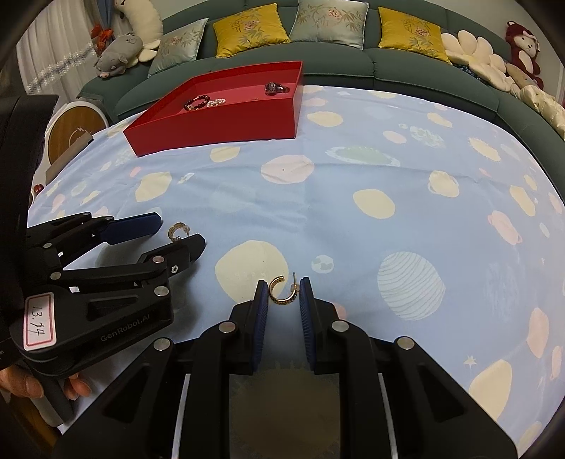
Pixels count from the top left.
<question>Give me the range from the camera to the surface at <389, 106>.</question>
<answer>27.0 centimeters</answer>
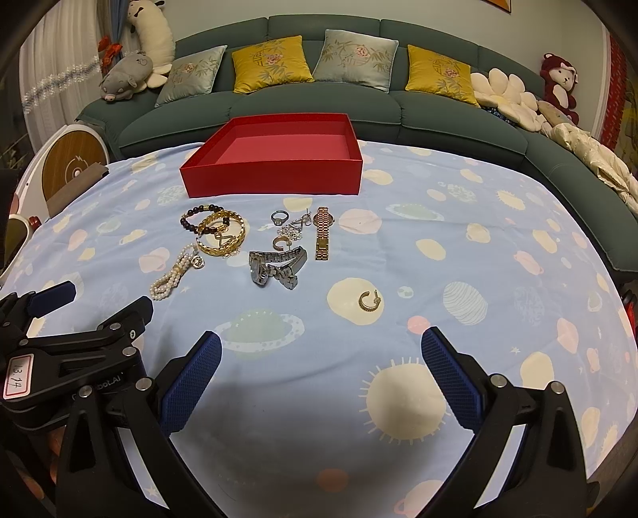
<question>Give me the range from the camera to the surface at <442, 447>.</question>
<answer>11.3 centimeters</answer>
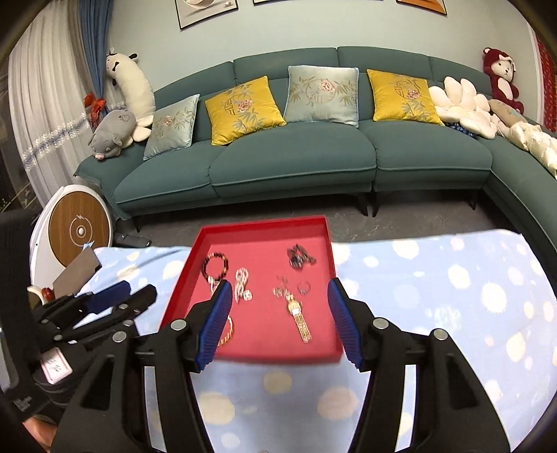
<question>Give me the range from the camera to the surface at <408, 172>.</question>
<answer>73.5 centimeters</answer>
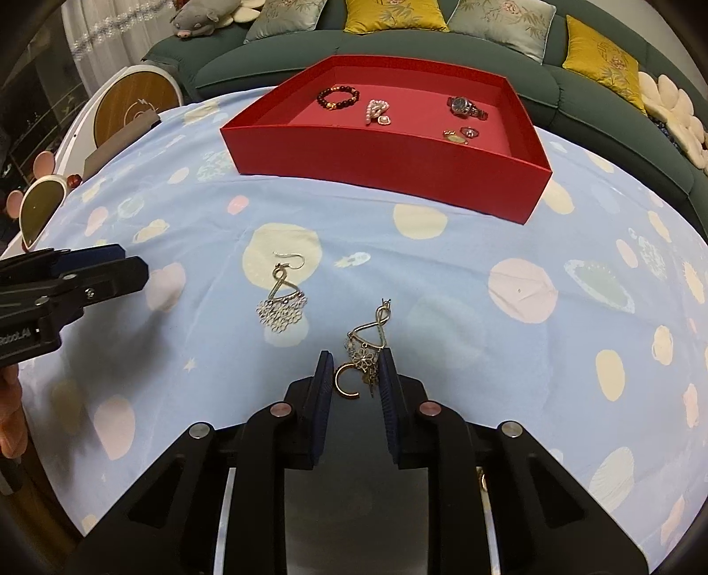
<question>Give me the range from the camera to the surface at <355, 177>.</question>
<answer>18.2 centimeters</answer>
